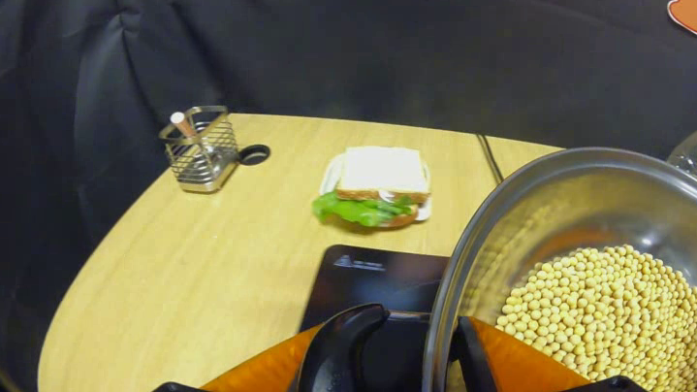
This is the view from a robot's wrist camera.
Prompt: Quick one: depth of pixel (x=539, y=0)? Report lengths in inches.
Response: Its depth is about 13 inches.

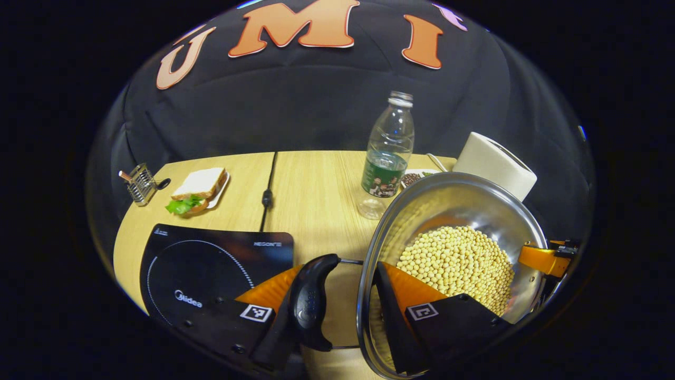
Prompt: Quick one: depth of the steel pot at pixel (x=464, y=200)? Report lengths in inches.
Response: Its depth is about 7 inches.

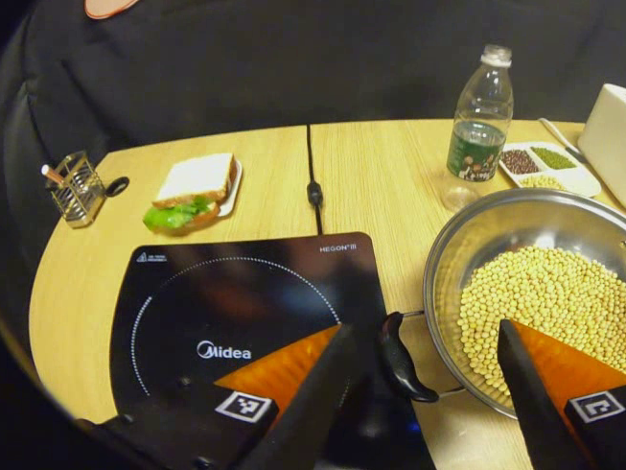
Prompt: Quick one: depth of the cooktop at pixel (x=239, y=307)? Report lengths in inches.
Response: Its depth is about 10 inches.

